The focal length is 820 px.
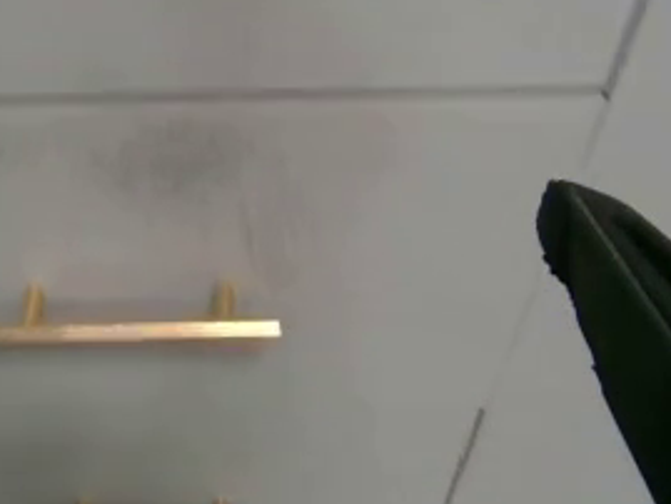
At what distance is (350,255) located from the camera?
387 millimetres

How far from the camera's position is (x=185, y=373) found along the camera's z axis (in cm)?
43.3

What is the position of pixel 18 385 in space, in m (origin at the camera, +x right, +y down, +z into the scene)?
(-0.171, 0.073, 0.419)

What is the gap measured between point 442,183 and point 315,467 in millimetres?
244

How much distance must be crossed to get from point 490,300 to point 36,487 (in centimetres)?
30.4

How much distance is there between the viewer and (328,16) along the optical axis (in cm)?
29.5

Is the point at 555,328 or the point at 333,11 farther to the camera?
the point at 555,328

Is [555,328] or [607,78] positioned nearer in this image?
[607,78]

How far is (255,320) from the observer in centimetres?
38.1

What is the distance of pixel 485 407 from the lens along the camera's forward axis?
50.5 cm

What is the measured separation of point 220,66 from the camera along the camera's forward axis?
301 mm

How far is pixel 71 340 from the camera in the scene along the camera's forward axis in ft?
1.206

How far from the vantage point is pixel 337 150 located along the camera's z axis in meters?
0.341

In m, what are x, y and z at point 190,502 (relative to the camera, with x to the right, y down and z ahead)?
(-0.098, 0.169, 0.543)

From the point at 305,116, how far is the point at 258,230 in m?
0.064

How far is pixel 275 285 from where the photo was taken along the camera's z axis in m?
0.393

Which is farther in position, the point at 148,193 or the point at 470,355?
the point at 470,355

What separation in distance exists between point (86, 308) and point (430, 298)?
0.556 feet

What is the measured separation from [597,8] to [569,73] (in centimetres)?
2.7

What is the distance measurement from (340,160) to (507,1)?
0.088 metres

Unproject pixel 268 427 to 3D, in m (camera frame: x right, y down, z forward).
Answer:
(-0.041, 0.104, 0.487)
